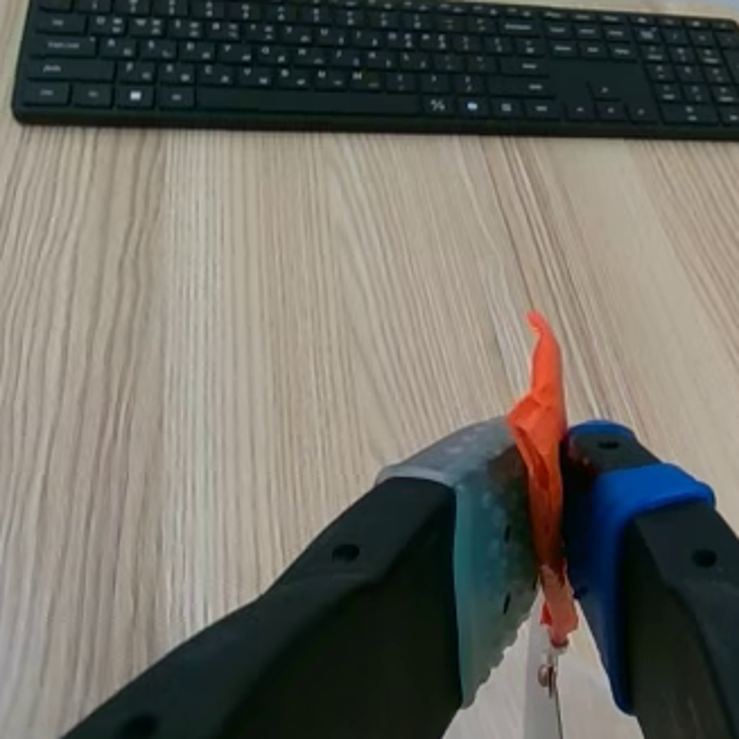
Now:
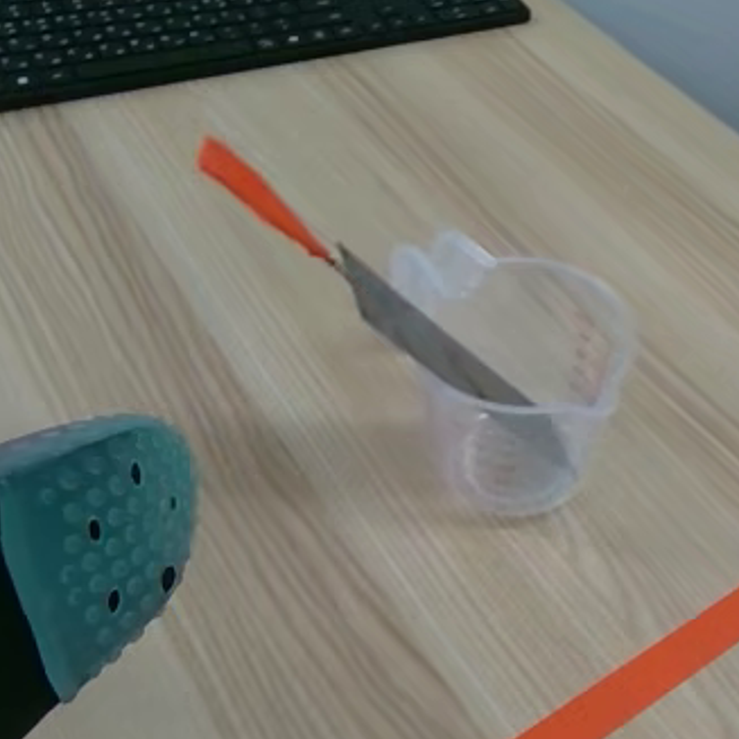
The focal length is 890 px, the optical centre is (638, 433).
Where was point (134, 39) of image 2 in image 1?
[286, 69]
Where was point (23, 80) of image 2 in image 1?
[136, 95]
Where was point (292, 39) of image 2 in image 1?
[471, 106]
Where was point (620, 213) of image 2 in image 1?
out of view
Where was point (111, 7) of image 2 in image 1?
[280, 23]
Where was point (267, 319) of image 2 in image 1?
[245, 517]
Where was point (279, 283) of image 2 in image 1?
[288, 461]
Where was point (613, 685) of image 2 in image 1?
out of view
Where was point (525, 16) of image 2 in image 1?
out of view
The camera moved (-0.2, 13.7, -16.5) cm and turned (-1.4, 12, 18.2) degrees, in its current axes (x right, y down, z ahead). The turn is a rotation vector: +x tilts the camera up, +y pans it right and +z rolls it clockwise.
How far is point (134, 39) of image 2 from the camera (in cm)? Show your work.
Match in image 1: (286, 69)
Lens distortion: too large to triangulate
Depth by eye ≈ 57.7 cm
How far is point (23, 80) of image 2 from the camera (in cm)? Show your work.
Match in image 1: (136, 95)
Lens distortion: too large to triangulate
Depth by eye ≈ 53.4 cm
